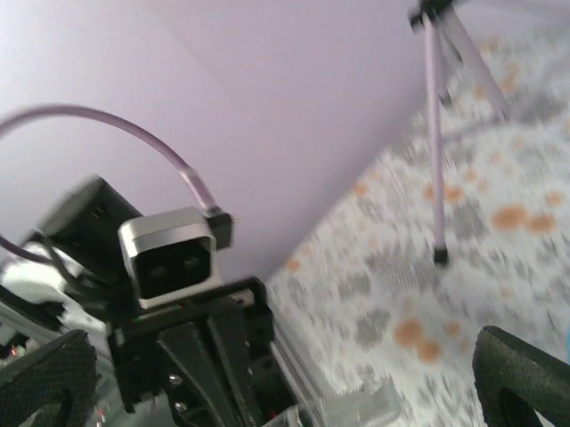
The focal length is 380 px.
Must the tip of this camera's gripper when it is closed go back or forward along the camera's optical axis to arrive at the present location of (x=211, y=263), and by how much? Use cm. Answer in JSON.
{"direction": "forward", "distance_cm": 12.3}

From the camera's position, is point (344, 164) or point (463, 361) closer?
point (463, 361)

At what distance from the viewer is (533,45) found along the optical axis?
0.686 m

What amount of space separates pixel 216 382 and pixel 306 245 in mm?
593

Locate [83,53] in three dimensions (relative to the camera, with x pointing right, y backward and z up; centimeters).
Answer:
(-33.4, -62.6, 26.5)

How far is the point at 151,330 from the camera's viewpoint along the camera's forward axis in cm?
21.0

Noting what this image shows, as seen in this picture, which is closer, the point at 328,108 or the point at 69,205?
the point at 69,205

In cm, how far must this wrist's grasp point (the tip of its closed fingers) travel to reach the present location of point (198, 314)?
13.6

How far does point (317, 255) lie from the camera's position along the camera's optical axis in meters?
0.731

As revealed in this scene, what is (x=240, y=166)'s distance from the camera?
0.762m

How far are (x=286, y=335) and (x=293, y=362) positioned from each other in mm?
63

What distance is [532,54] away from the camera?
0.676 metres

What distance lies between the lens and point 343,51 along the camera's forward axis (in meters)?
0.770

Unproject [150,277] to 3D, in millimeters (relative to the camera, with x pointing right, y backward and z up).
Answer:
(-71, -201, -34)

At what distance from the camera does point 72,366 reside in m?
0.085

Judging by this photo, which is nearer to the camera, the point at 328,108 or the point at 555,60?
the point at 555,60

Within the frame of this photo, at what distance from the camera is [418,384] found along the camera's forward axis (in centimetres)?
42.8

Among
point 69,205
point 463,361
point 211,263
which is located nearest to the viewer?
point 211,263

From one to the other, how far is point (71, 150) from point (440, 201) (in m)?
0.601

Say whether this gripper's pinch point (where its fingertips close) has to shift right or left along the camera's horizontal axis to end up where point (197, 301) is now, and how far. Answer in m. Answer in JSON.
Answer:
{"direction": "left", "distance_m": 0.054}

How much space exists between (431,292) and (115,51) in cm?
62.4

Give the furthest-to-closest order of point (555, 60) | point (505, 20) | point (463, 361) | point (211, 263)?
point (505, 20) → point (555, 60) → point (463, 361) → point (211, 263)

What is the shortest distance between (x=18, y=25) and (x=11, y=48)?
0.123ft

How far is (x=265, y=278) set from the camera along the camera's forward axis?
2.789 ft

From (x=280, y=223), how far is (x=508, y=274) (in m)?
0.469

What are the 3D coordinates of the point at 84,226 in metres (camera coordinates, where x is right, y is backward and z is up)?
(-0.134, -0.252, -0.009)

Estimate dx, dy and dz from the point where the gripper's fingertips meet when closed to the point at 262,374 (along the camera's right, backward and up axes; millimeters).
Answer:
(-15, -139, -64)
